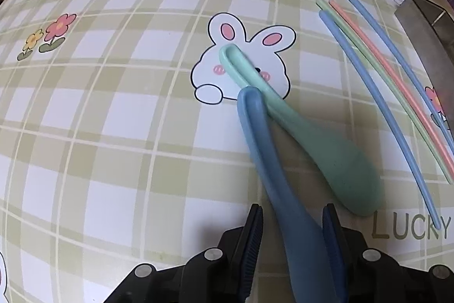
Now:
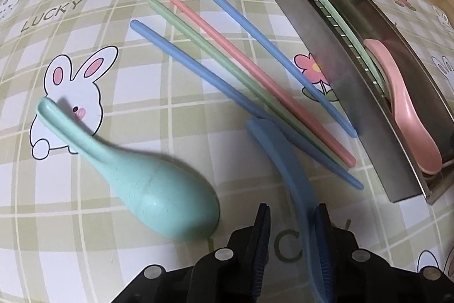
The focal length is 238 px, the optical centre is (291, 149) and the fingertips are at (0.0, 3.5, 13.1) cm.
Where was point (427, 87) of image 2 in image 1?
out of view
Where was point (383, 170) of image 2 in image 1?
out of view
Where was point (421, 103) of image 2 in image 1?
out of view
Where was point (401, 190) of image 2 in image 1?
out of view
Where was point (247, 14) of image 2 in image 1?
[392, 41]
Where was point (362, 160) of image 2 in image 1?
out of view
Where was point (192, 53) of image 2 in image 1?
[362, 62]
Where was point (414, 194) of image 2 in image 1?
out of view
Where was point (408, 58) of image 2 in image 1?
out of view
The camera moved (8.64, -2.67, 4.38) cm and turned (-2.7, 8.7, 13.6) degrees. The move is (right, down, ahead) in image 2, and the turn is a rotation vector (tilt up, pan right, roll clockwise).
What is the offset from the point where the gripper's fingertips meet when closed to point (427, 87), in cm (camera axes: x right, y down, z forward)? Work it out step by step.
Same point in image 1: out of view, so can't triangulate
Estimated depth ≈ 19.0 cm
Right of the camera ≈ 12.7 cm
Down from the camera ≈ -5.7 cm
Offset = (right, down, depth) - fingertips = (12.7, -5.7, 19.0) - (0.0, 3.5, 13.1) = (12.7, -9.2, 5.9) cm
Between the fingers? no
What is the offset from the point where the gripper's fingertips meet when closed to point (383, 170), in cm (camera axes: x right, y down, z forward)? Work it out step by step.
Same point in image 1: out of view, so can't triangulate
Estimated depth ≈ 16.6 cm
Right of the camera ≈ 6.8 cm
Down from the camera ≈ 1.5 cm
Offset = (right, down, depth) - fingertips = (6.8, 1.5, 16.6) - (0.0, 3.5, 13.1) = (6.8, -2.0, 3.5) cm
Between the fingers? no
